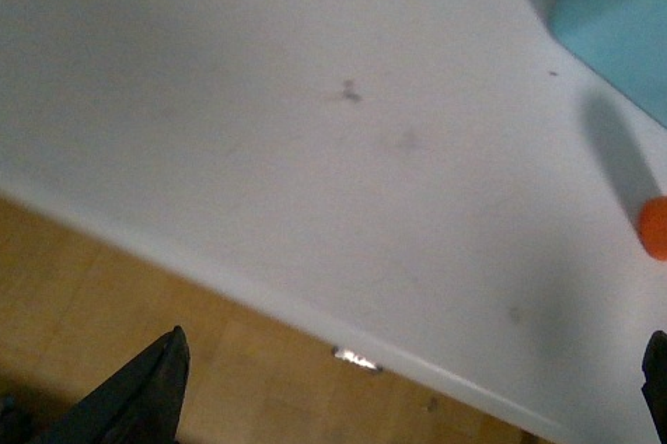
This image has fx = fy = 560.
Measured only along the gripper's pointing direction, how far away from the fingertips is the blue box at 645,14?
The blue box at 645,14 is 25.9 centimeters ahead.
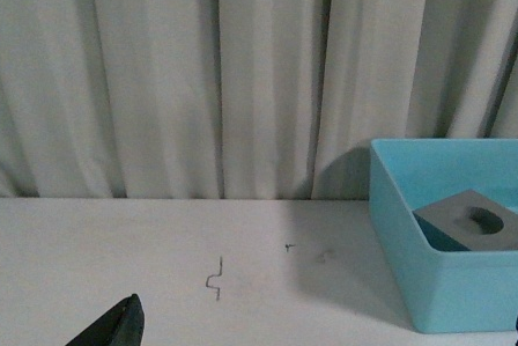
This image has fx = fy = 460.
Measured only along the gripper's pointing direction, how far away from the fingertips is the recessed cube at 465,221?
The recessed cube at 465,221 is 32.4 centimeters ahead.
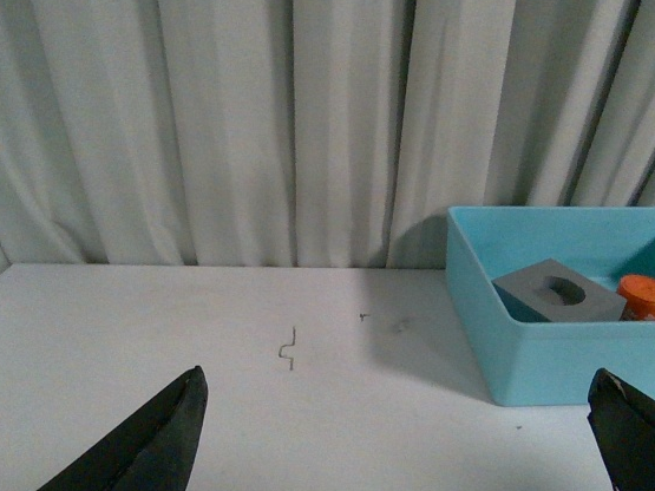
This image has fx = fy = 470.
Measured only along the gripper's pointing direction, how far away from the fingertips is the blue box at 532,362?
The blue box at 532,362 is 22.9 centimeters ahead.
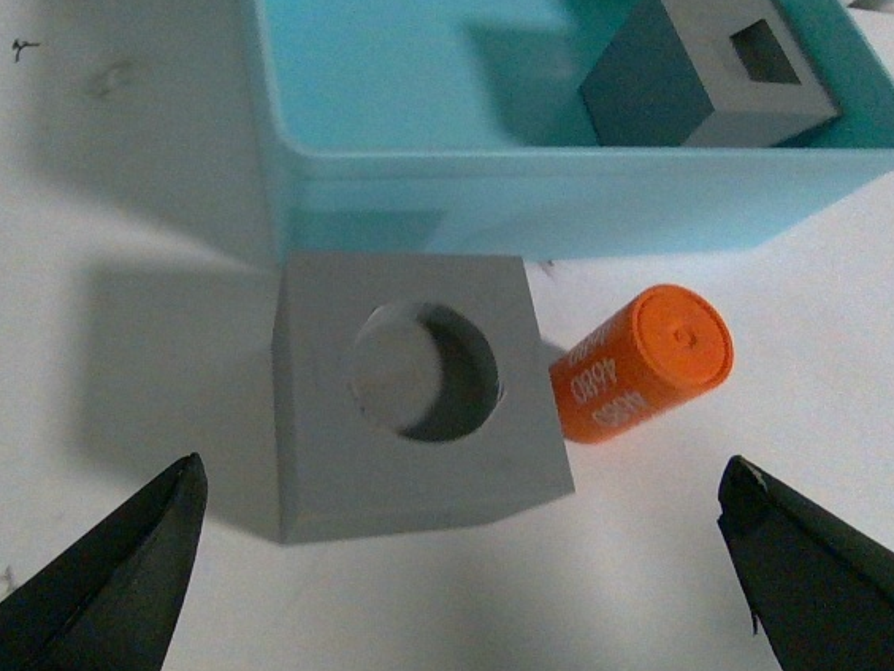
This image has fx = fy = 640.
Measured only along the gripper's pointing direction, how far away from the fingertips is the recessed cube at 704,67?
The recessed cube at 704,67 is 26.6 centimeters ahead.
